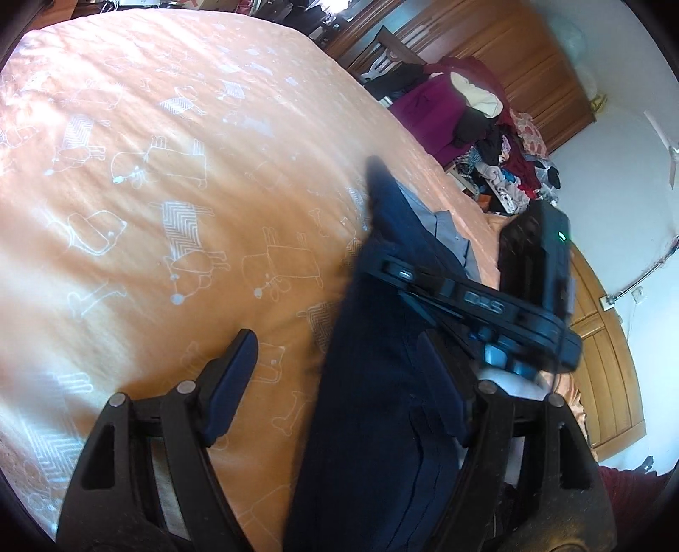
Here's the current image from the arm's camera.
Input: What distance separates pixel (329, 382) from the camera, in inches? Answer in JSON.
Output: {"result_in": 5.3}
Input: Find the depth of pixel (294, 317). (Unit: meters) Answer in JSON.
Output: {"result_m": 0.143}
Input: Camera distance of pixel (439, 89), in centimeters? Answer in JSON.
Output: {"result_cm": 107.3}
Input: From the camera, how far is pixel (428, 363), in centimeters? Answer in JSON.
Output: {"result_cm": 9.9}
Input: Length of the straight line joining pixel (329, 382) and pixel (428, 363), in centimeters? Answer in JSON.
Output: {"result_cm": 5.9}
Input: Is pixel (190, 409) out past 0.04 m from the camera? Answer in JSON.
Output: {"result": true}
